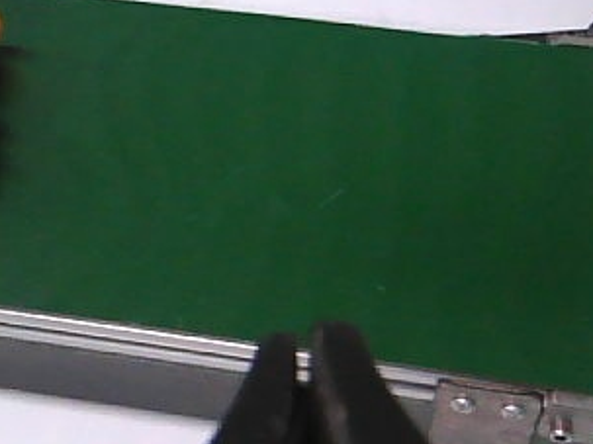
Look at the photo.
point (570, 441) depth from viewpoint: 309 millimetres.
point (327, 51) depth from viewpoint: 381 millimetres.
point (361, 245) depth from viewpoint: 334 millimetres.
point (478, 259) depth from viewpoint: 330 millimetres.
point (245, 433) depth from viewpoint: 89 millimetres.
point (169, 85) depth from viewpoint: 374 millimetres.
